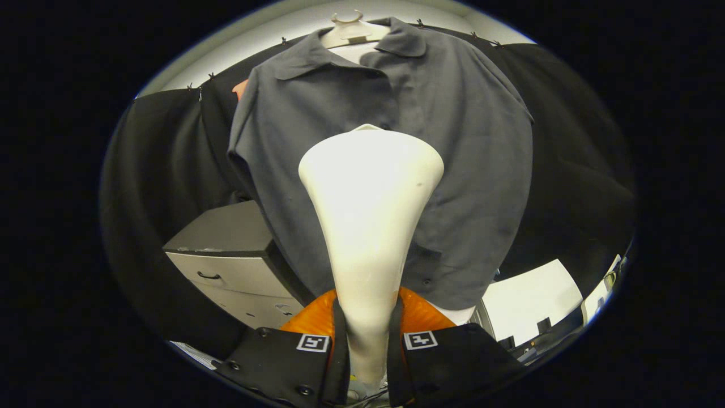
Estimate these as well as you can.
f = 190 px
Guess how far the surface at (298, 291) is from the lens. (in mm) Answer: 346 millimeters
Estimate the distance from the camera to the grey shirt at pixel (442, 141). (in mm) Answer: 211 millimeters
What is the depth value of the grey drawer cabinet at pixel (226, 255)? (in mm) Answer: 293 millimeters
What depth would a depth sensor at the camera report for the surface at (301, 237)? (in mm) Answer: 276 millimeters
Checking: how far is the white garment steamer at pixel (370, 187) from my camera right now? (in mm) Answer: 103 millimeters
